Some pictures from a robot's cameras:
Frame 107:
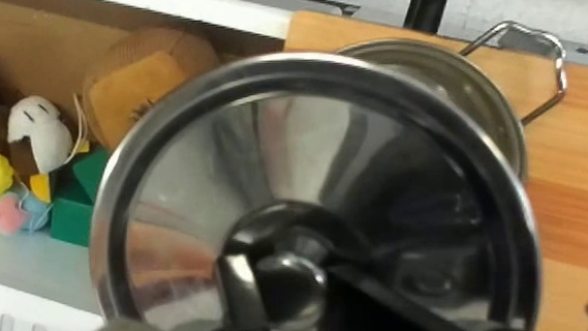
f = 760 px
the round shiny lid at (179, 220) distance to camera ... 182 millimetres
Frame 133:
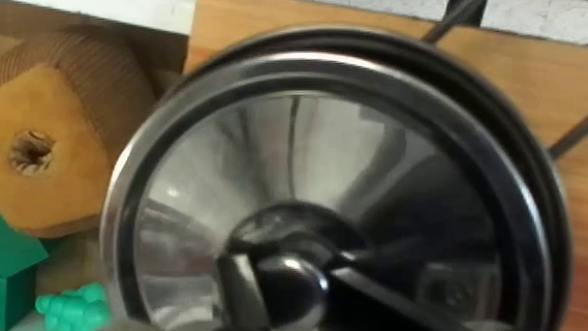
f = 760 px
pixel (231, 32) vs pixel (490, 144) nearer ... Pixel (490, 144)
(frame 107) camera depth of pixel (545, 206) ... 333 millimetres
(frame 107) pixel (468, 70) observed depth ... 297 millimetres
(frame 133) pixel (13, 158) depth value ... 266 millimetres
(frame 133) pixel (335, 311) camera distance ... 163 millimetres
